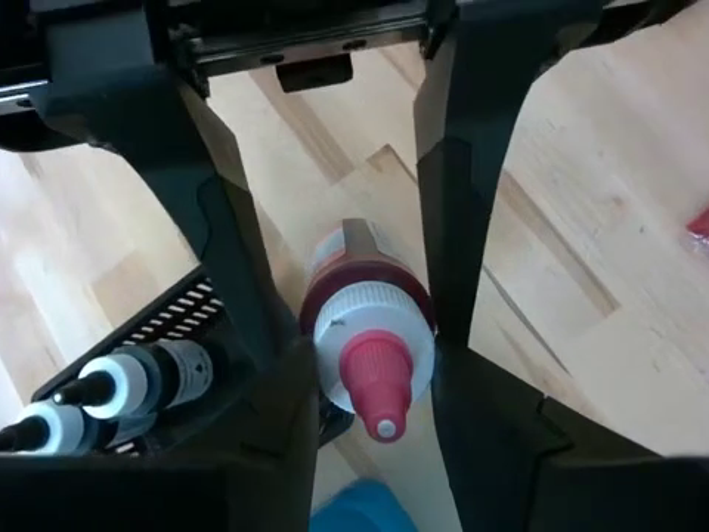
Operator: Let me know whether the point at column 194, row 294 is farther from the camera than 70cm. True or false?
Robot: false
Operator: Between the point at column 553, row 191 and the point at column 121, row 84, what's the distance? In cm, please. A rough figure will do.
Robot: 24cm
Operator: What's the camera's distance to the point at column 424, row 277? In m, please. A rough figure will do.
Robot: 0.28m
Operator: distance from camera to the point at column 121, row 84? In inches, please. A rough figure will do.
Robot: 3in
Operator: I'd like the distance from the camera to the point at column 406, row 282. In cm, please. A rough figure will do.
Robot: 11cm
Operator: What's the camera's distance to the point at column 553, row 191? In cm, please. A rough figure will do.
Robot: 28cm
